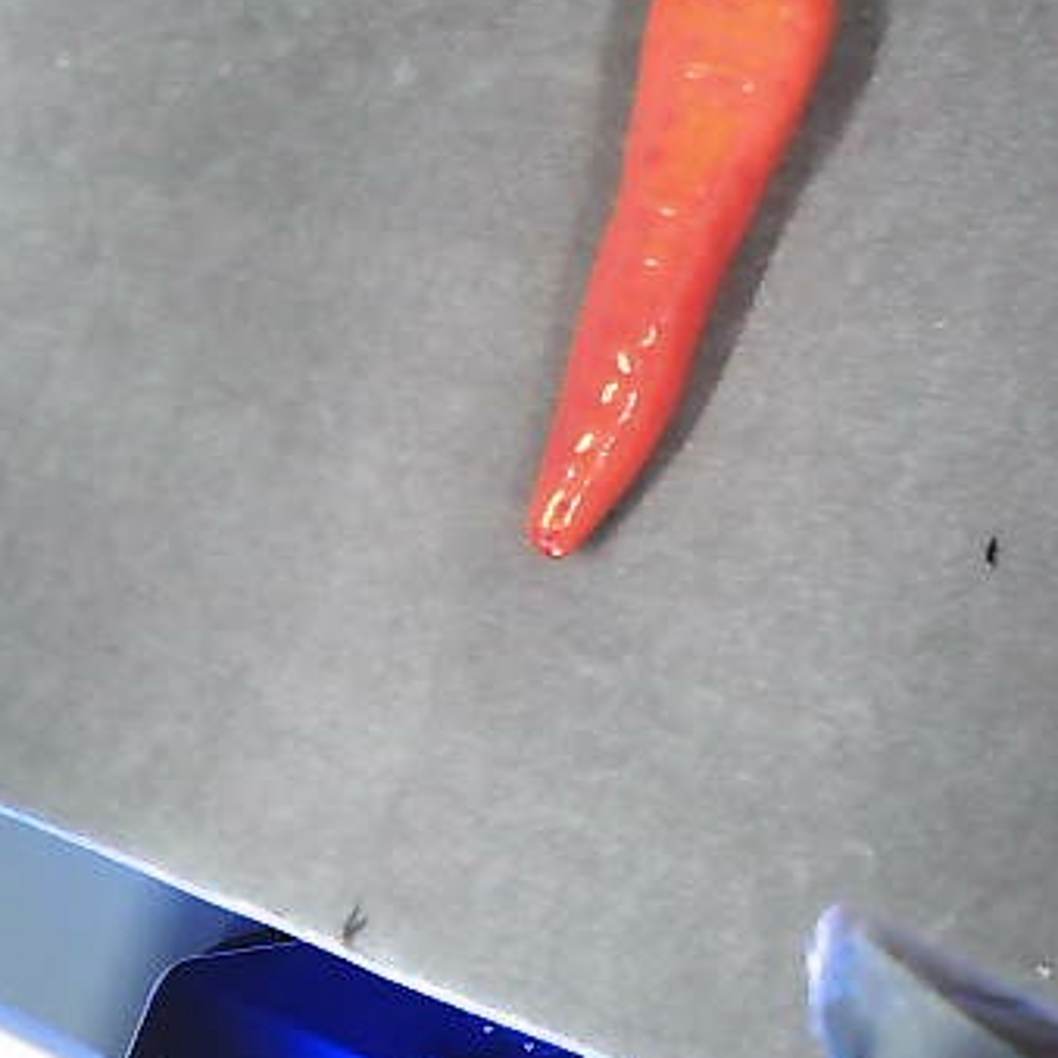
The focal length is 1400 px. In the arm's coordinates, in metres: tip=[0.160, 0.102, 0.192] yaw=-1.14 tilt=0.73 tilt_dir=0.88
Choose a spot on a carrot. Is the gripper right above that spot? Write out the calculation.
Carrot: at (691, 210)
Where the gripper would land: (652, 1022)
Error right in the image: about 0.023 m
Error up in the image: about 0.170 m
Image right, in the arm's axes = (cos(yaw), sin(yaw)) = (cos(-1.14), sin(-1.14)) = (0.418, -0.909)
Image up, in the arm's axes = (-sin(yaw), cos(yaw)) = (0.909, 0.418)
Move = error right * image right + error up * image up = 0.023 * (0.418, -0.909) + 0.170 * (0.909, 0.418) = (0.164, 0.050) m
Goal = tip + move = (0.160, 0.102) + (0.164, 0.050) = (0.324, 0.152) m
Length of the move = sqrt(0.164^2 + 0.050^2) = 0.171 m
Lined up (within 0.02 m)? 0.171 >= 0.02, so no
